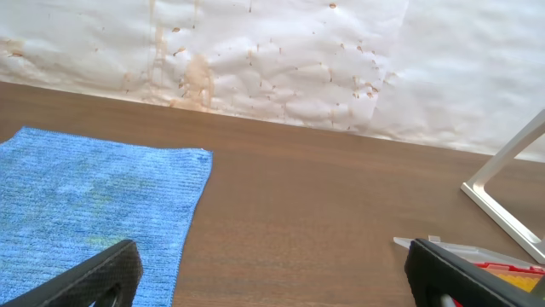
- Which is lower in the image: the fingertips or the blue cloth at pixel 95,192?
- The fingertips are lower in the image.
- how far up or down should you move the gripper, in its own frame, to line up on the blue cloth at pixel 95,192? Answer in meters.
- It's 0.119 meters down.
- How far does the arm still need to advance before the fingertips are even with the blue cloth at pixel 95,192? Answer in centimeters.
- I'd say 19.7 centimeters.
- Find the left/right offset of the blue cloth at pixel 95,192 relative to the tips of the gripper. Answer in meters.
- I'd say 0.225 meters to the left.
